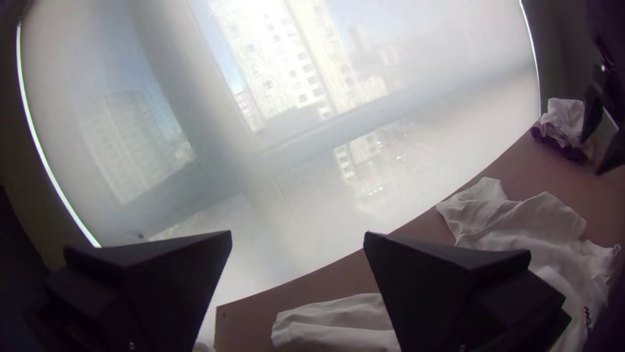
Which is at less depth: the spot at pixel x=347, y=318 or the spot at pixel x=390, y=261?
The spot at pixel x=390, y=261 is closest.

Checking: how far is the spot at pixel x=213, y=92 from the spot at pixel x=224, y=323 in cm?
Straight line: 46.7 centimetres.

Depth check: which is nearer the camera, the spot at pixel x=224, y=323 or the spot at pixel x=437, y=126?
It's the spot at pixel x=224, y=323.

